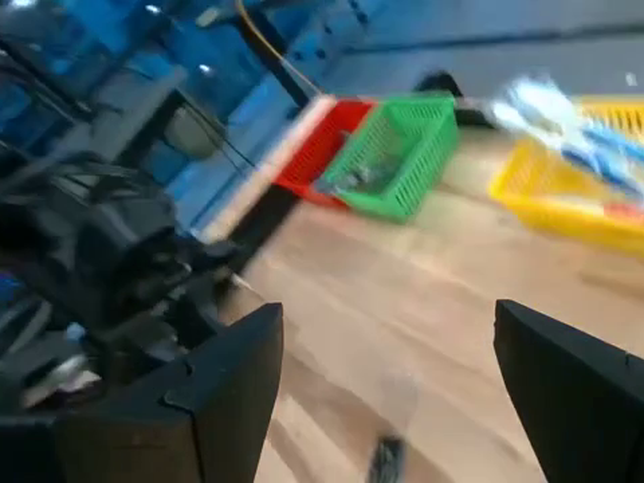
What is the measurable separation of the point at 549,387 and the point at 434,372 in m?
0.295

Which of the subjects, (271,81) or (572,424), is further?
(271,81)

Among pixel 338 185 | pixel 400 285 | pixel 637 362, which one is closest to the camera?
pixel 637 362

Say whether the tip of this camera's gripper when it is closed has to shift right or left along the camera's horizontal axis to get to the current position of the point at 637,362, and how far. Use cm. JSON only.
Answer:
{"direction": "right", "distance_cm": 3.3}

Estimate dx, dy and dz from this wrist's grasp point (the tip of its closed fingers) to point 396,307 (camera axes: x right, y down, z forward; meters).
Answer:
(0.055, 0.046, 0.313)

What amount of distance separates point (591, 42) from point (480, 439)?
1997 millimetres

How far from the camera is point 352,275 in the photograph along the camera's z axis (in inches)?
19.15

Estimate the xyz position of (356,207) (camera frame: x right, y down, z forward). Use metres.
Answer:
(0.043, -0.042, 0.530)

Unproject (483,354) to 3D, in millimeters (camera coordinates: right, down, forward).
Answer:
(130, 91, 339)

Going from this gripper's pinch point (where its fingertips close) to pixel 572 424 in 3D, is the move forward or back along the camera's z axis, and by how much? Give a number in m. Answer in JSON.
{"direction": "back", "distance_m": 0.036}

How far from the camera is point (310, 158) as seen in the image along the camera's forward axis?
633 millimetres

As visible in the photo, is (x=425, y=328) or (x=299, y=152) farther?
(x=299, y=152)

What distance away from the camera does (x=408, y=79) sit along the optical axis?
2.435 m

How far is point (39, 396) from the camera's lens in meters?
0.251

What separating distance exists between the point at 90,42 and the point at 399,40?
222.9cm

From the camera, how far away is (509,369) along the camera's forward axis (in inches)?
3.71

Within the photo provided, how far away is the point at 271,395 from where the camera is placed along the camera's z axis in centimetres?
9.4

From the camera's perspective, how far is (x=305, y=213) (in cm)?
61.7

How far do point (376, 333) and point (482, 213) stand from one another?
15.9 cm

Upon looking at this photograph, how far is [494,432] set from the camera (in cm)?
30.1

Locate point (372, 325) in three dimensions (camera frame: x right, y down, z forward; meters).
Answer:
(0.050, 0.083, 0.428)

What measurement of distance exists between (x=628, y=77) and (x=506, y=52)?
2.177 ft

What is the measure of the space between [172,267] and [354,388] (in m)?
0.196

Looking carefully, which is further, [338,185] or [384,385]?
[338,185]

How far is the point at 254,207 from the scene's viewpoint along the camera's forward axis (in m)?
0.683

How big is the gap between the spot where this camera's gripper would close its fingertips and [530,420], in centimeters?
3.8

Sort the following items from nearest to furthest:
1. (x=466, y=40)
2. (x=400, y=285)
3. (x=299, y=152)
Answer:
(x=400, y=285) → (x=299, y=152) → (x=466, y=40)
